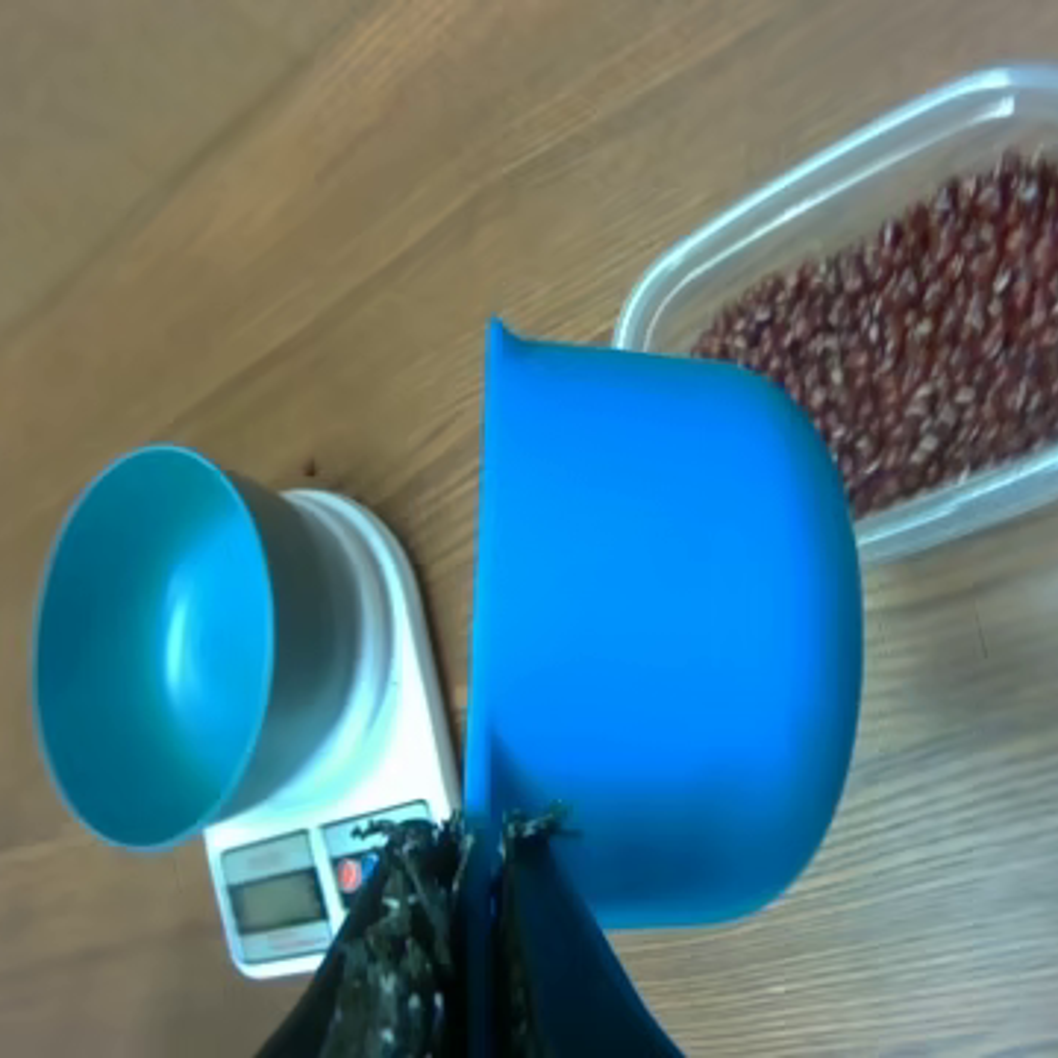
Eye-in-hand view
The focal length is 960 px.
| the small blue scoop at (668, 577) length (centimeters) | 6.7 |
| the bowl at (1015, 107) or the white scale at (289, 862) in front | bowl |
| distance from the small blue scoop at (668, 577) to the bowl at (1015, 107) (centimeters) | 23.3 |
